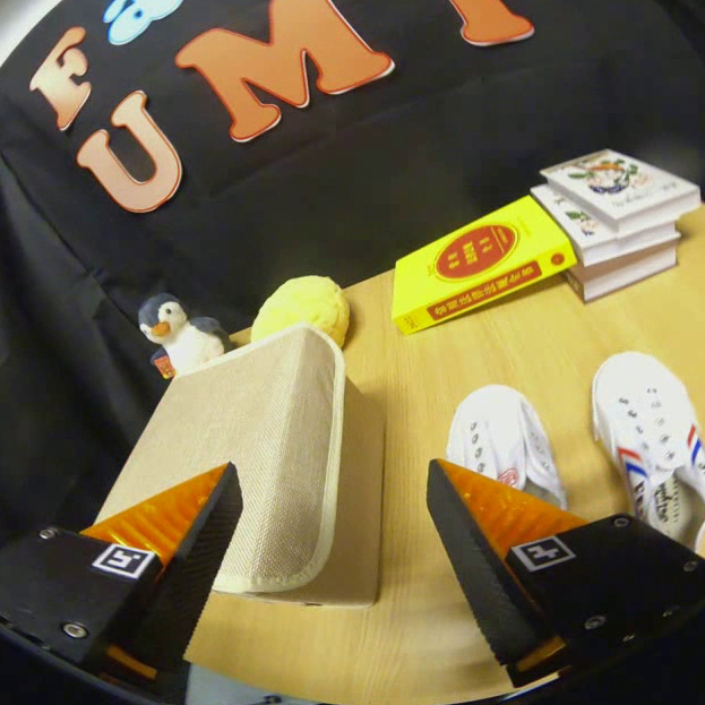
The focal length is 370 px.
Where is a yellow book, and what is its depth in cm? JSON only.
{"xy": [501, 254], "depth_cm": 44.7}
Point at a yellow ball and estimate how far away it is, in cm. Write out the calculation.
Location: (310, 301)
Endpoints: (262, 307), (349, 312)
Span in the image = sqrt((349 - 262)**2 + (312 - 307)**2) = 87 px
Real span ~ 13.1 cm
Depth = focal length * real span / span in the image = 370 * 13.1 / 87 = 55.7 cm
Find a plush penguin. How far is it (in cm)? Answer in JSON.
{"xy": [195, 341], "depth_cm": 68.0}
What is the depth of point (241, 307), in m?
0.990
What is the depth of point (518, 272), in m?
0.419
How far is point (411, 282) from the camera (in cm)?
54.4
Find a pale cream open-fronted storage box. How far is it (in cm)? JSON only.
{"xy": [265, 412], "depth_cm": 26.3}
